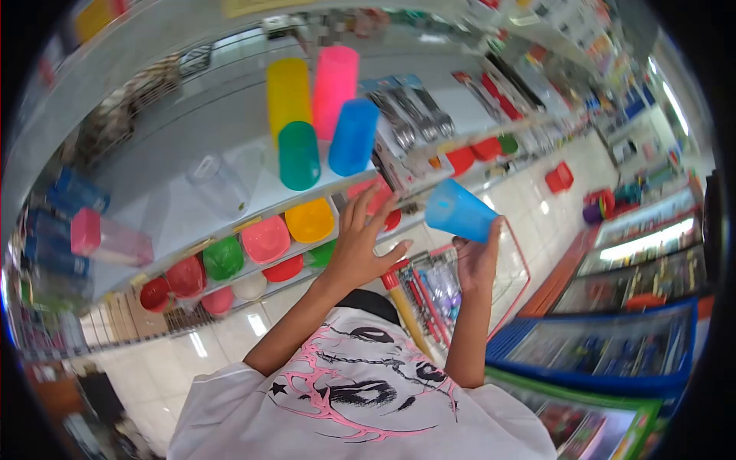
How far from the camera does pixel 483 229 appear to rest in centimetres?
33.4

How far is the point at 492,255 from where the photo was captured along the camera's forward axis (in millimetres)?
326

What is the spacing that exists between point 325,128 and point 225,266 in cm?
63.4

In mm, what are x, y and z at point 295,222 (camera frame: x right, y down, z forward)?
(-225, -29, 803)

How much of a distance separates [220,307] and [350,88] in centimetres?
128.9

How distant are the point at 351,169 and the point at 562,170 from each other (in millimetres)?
2853

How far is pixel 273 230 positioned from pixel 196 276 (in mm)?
340

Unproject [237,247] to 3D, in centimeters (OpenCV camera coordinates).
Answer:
(-42.8, 6.0, 74.3)

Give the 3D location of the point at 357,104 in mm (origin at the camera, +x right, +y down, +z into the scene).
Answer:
(-4, -176, 299)

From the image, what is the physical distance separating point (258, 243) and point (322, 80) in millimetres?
559

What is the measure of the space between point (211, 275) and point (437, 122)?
2.749ft

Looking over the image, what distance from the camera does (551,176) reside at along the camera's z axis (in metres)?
1.873

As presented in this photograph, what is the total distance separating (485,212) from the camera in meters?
0.328

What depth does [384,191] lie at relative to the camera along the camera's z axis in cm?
88.6

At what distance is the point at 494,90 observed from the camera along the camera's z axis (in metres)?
0.579

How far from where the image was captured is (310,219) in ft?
2.733

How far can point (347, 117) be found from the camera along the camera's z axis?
0.311 metres

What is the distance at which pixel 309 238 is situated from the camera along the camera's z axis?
80.4 cm
